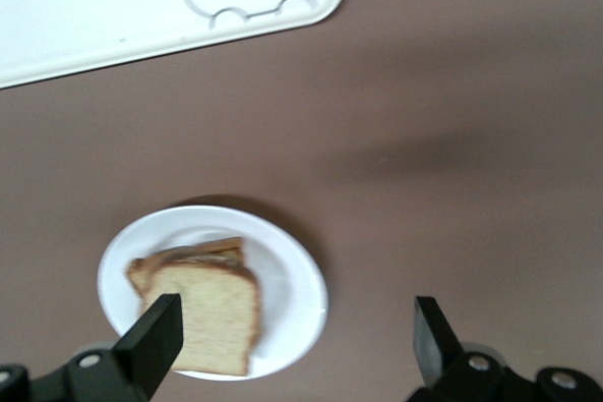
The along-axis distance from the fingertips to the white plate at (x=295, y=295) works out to 23.7 cm.
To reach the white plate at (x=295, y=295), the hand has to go left.
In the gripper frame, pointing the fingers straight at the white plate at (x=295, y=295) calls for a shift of 2.1 cm left and 10.7 cm down.
